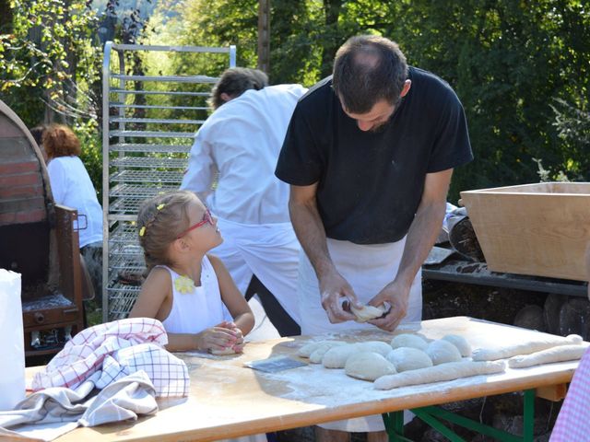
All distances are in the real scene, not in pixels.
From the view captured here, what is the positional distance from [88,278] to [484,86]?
28.7 feet

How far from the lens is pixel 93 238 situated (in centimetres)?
723

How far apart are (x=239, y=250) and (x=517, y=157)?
9223mm

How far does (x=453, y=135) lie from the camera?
3244 mm

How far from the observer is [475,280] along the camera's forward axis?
170 inches

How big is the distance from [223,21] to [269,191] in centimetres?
1766

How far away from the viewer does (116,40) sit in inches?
507

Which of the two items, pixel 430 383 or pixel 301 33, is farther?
pixel 301 33

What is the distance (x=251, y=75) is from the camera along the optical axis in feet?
16.2

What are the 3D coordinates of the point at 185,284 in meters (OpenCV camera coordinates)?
(-0.39, 0.23, 3.08)

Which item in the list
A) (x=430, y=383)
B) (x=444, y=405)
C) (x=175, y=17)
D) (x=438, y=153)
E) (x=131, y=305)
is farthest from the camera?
(x=175, y=17)

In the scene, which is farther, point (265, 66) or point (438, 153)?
point (265, 66)

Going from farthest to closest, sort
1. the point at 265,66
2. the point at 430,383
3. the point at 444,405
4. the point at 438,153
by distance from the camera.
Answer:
the point at 265,66 > the point at 444,405 > the point at 438,153 > the point at 430,383

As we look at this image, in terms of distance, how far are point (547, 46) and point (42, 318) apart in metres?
10.6

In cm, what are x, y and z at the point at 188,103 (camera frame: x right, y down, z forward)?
(-288, -318, 2328)

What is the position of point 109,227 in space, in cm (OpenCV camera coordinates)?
(-145, 5, 672)

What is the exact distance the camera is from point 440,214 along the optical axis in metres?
3.31

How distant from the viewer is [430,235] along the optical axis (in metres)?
3.28

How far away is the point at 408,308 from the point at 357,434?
1.25m

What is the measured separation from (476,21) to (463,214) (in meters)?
10.2

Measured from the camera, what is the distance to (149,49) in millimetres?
6406

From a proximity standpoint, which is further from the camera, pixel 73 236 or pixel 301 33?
pixel 301 33

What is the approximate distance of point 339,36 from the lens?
1848 centimetres
